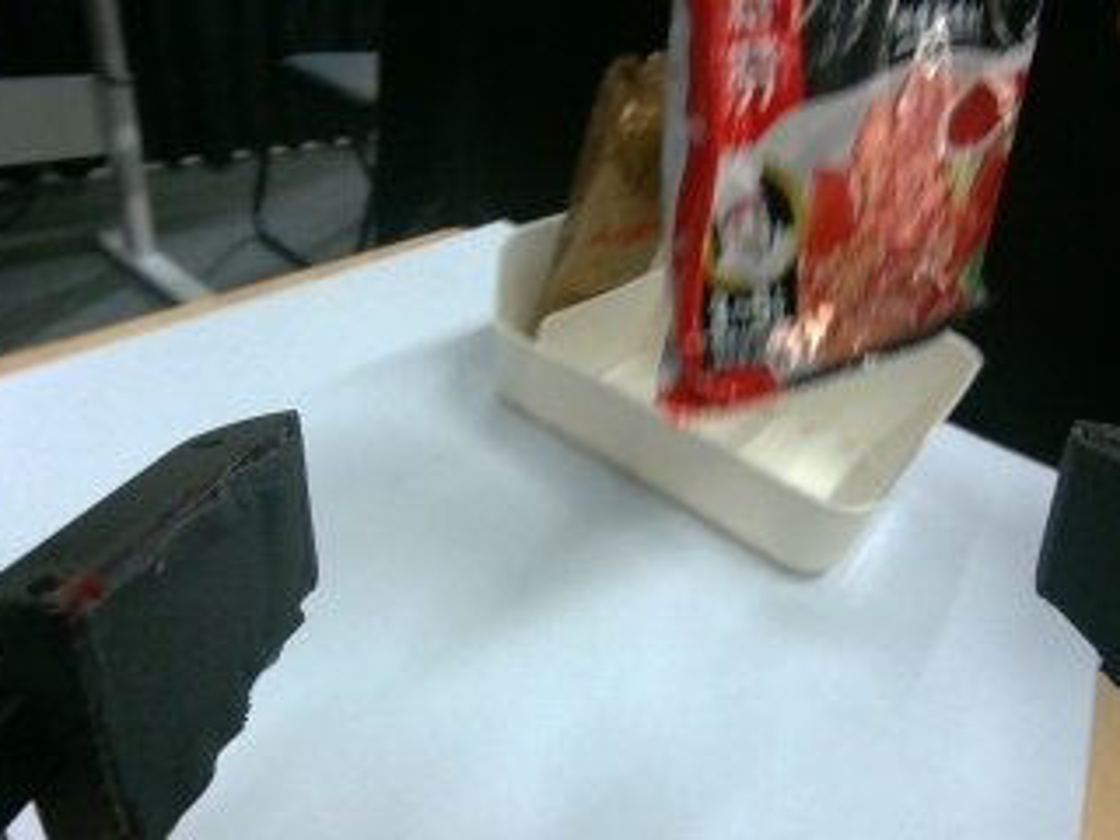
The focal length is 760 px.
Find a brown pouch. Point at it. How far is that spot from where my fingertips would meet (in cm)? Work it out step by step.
Where the fingertips would meet: at (670, 471), depth ≈ 11.4 cm
Brown pouch: at (617, 180), depth ≈ 38.3 cm
Forward = object depth - fingertip depth = 38.3 - 11.4 = 26.9 cm
Right of the fingertips ≈ -0.4 cm
Down from the fingertips ≈ -12.9 cm
Straight-line distance = sqrt(forward^2 + right^2 + down^2) = sqrt(26.9^2 + (-0.4)^2 + (-12.9)^2) = 29.8 cm
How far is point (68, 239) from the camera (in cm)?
172.2
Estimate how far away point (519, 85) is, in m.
1.355
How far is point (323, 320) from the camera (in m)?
0.470
